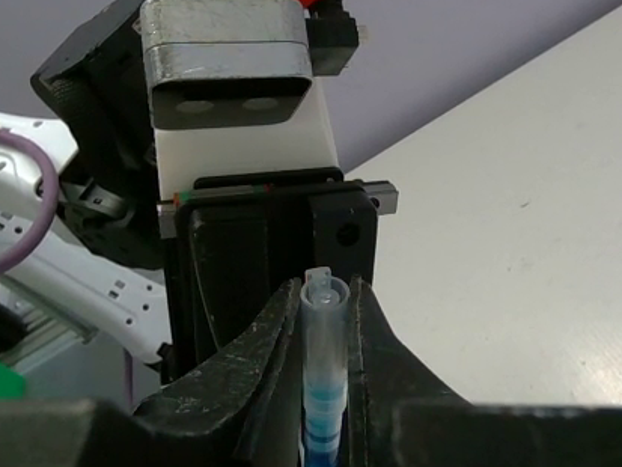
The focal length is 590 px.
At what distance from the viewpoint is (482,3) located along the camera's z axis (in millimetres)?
734

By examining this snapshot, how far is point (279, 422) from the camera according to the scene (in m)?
0.092

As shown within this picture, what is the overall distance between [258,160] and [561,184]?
50.6 cm

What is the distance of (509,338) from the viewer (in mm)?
539

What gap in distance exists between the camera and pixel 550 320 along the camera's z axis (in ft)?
1.731

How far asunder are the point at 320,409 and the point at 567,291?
457mm

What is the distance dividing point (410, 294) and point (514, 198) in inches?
6.16

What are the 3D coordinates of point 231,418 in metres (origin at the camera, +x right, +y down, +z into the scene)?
(-0.009, 0.021, 0.069)

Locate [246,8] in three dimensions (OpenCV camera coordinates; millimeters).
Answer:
(-17, -58, 152)

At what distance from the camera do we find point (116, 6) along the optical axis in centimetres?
23.5

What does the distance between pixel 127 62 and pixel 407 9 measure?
574 millimetres

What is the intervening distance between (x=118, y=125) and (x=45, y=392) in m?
0.691

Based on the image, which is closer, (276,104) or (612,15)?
(276,104)

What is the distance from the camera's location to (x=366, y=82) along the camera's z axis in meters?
0.770

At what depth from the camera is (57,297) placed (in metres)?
0.509

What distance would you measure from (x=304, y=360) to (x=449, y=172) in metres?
0.620

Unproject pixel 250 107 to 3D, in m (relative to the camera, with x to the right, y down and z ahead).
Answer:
(-0.017, -0.037, 0.175)

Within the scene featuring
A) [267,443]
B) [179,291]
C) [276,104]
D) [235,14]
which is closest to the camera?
[267,443]

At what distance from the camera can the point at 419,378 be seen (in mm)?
86

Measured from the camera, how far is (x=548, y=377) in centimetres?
49.6

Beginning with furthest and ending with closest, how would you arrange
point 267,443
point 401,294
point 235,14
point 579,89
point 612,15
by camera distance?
point 612,15 → point 579,89 → point 401,294 → point 235,14 → point 267,443

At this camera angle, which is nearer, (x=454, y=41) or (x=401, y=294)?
(x=401, y=294)

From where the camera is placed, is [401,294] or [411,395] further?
[401,294]
